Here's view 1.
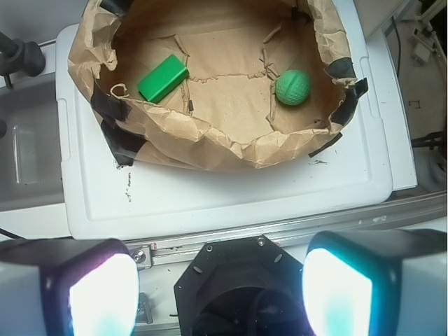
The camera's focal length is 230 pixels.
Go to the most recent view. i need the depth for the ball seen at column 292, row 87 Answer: 257 millimetres.
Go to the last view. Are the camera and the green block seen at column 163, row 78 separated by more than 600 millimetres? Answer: Nope.
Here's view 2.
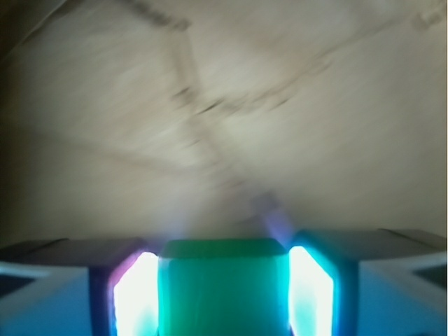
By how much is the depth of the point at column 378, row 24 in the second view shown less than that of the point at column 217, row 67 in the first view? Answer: 225 millimetres.
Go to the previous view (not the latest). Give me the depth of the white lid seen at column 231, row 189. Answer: 284 millimetres.
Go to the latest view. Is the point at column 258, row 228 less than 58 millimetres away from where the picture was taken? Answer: Nope.
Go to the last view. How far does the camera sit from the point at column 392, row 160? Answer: 67 millimetres.
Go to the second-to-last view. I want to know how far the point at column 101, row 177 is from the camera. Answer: 292 millimetres.
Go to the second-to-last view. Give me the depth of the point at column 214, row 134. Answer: 184 millimetres.
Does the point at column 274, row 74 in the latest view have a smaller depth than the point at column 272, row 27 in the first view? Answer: Yep.
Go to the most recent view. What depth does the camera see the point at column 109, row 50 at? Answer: 79 millimetres.
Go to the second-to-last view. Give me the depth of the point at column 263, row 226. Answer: 279 millimetres.
